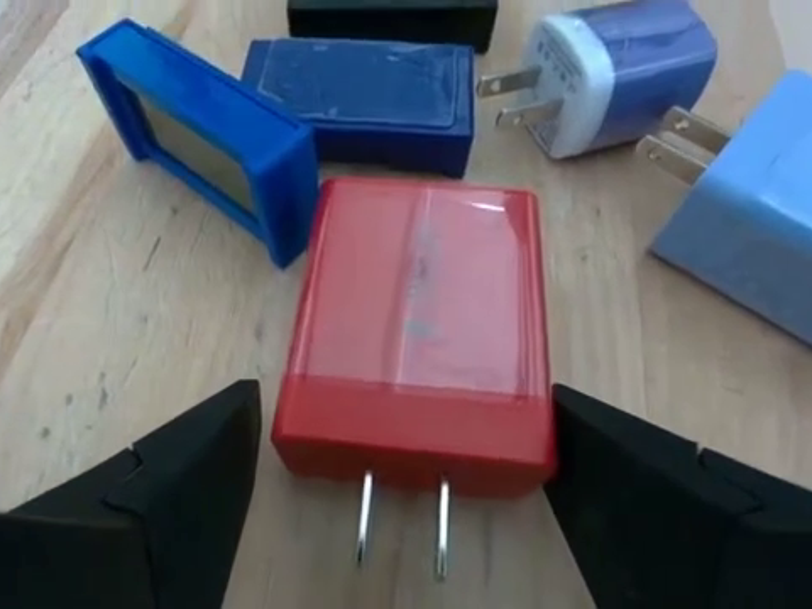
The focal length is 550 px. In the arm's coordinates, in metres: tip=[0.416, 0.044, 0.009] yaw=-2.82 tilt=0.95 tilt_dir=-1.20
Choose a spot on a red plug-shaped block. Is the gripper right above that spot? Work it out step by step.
Red plug-shaped block: at (413, 405)
Spot straight below the gripper: (393, 401)
Offset right in the image ≈ 0.002 m
Offset up in the image ≈ -0.009 m
Image right, in the arm's axes = (cos(yaw), sin(yaw)) = (cos(-2.82), sin(-2.82)) = (-0.949, -0.316)
Image up, in the arm's axes = (-sin(yaw), cos(yaw)) = (0.316, -0.949)
Move = offset right × image right + offset up × image up = 0.002 × (-0.949, -0.316) + (-0.009) × (0.316, -0.949) = (-0.005, 0.008) m
New position = tip + move = (0.416, 0.044) + (-0.005, 0.008) = (0.411, 0.052) m
Distance to move = √((-0.005)² + 0.008²) = 0.009 m
Lined up (within 0.02 m)? 0.009 < 0.02, so yes
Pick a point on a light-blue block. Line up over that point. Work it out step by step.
Light-blue block: at (770, 230)
Spot straight below the gripper: (393, 401)
Offset right in the image ≈ 0.073 m
Offset up in the image ≈ 0.025 m
Image right, in the arm's axes = (cos(yaw), sin(yaw)) = (cos(-2.82), sin(-2.82)) = (-0.949, -0.316)
Image up, in the arm's axes = (-sin(yaw), cos(yaw)) = (0.316, -0.949)
Move = offset right × image right + offset up × image up = 0.073 × (-0.949, -0.316) + 0.025 × (0.316, -0.949) = (-0.061, -0.047) m
New position = tip + move = (0.416, 0.044) + (-0.061, -0.047) = (0.355, -0.003) m
Distance to move = √((-0.061)² + (-0.047)²) = 0.077 m
Already lined up (within 0.02 m)? 0.077 ≥ 0.02, so no
